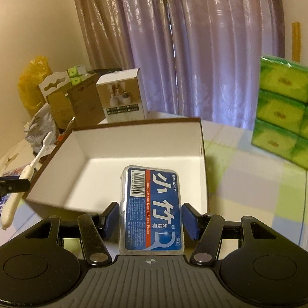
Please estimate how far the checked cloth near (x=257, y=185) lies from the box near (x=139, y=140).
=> The distance is about 30.7 cm.
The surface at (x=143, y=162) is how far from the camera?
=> The camera is 46.9 cm from the surface at (x=143, y=162).
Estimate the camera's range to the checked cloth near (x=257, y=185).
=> Its depth is about 35.3 cm.
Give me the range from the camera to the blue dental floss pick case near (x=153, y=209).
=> Roughly 11.7 cm.
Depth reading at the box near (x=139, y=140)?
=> Its depth is about 44.2 cm.
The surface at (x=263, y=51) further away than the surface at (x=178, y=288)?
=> yes
